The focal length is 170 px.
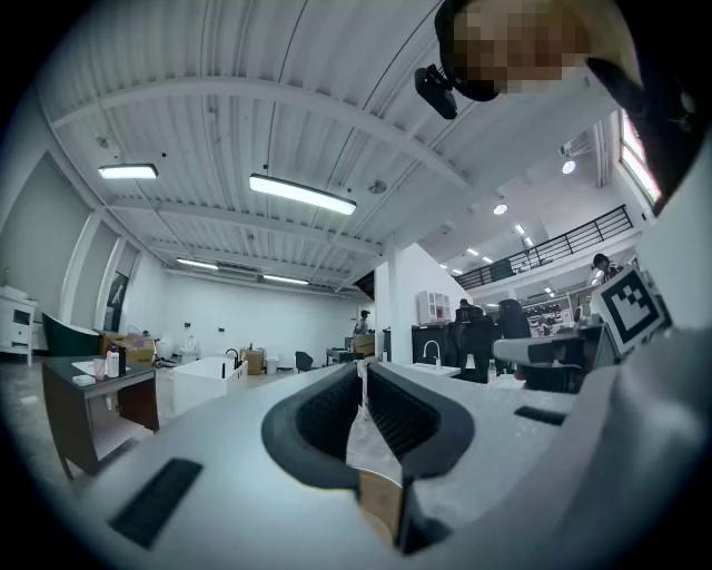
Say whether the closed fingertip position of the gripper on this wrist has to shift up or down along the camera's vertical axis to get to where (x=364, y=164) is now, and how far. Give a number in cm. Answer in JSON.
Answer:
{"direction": "up", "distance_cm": 126.8}

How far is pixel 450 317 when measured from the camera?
377.4 cm

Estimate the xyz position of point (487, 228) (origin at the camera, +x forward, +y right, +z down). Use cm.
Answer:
(438.3, 413.2, -166.5)

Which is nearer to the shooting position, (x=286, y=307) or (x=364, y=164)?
(x=364, y=164)

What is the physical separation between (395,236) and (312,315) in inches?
134.03

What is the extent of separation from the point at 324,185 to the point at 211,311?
14.736ft

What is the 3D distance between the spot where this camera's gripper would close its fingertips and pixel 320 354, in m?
5.063

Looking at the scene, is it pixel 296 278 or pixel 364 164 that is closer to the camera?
pixel 364 164

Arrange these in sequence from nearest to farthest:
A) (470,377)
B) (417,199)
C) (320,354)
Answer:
(470,377), (417,199), (320,354)

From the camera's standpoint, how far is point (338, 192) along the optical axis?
74.69 inches

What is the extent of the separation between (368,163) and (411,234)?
1186 millimetres

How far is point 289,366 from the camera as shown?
417.8 cm

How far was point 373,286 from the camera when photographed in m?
4.335

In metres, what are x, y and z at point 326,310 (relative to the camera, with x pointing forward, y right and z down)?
(5.028, -0.939, 0.882)

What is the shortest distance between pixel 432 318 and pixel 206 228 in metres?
4.818

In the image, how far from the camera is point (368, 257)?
11.188ft

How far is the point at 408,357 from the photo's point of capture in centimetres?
216.1

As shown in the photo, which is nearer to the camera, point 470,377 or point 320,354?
point 470,377

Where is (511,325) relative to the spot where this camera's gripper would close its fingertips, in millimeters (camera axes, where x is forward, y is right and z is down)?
(1071, 1396, 352)

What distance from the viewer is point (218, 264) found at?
3530 mm

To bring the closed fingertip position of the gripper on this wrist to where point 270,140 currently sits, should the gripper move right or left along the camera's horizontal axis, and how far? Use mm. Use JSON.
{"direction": "left", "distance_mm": 821}

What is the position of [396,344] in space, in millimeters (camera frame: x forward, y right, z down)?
(2229, 552, 889)

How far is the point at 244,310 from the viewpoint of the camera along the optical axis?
4.096 meters

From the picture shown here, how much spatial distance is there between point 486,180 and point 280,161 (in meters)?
2.169

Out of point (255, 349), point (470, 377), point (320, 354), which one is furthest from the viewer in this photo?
point (320, 354)

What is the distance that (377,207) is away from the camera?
2.148 metres

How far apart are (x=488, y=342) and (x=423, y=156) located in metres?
1.856
